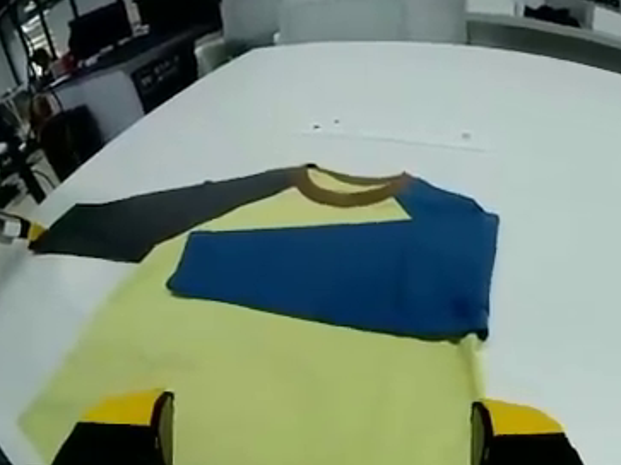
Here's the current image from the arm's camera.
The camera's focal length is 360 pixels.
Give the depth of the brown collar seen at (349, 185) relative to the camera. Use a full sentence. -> Looking through the camera, the brown collar seen at (349, 185) is about 41.1cm away.
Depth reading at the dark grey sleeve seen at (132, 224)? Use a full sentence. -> The camera sees the dark grey sleeve seen at (132, 224) at a depth of 43.1cm.
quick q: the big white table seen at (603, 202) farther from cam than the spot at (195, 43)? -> no
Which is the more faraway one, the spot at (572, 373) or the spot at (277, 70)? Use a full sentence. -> Of the pair the spot at (572, 373) and the spot at (277, 70), the one farther out is the spot at (277, 70).
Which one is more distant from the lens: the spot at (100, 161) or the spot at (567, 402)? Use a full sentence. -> Of the spot at (100, 161) and the spot at (567, 402), the camera is farther from the spot at (100, 161).
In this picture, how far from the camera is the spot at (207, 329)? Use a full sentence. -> The spot at (207, 329) lies at roughly 29.2cm from the camera.
